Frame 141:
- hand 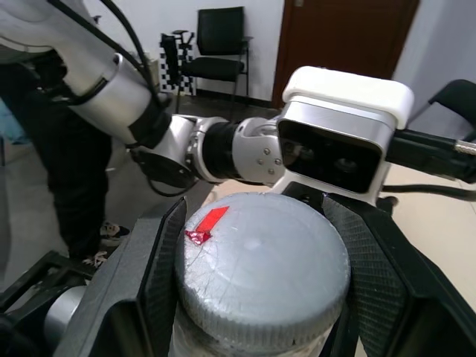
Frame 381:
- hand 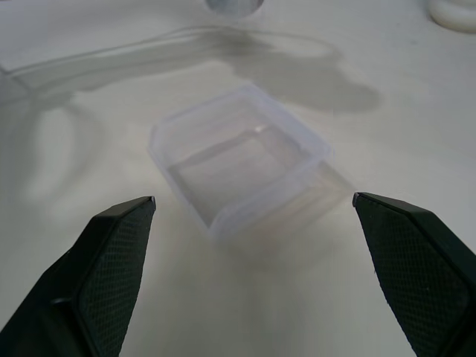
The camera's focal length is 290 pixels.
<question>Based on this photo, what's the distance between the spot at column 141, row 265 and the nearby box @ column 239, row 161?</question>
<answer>17.9 cm or so.</answer>
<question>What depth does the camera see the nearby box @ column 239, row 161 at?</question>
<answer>26.0 cm from the camera.</answer>
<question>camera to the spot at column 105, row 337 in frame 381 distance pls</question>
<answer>6.3 cm or so.</answer>
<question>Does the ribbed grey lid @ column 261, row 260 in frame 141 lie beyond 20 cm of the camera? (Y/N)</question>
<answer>N.</answer>
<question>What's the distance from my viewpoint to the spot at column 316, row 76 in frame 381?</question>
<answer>I'd estimate 34.1 cm.</answer>
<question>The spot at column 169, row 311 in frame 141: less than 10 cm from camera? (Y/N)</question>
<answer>Y.</answer>
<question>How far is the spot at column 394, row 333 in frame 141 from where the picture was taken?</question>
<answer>Approximately 6.0 cm.</answer>
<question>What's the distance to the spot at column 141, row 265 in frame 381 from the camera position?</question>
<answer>8.9 cm, roughly.</answer>
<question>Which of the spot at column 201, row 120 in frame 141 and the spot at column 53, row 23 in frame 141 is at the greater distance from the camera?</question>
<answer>The spot at column 201, row 120 in frame 141 is the farther one.</answer>
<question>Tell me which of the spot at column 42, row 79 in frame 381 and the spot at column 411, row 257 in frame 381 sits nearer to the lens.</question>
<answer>The spot at column 411, row 257 in frame 381, by the look of it.</answer>
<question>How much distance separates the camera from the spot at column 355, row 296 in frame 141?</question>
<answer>Its depth is about 7.4 cm.</answer>
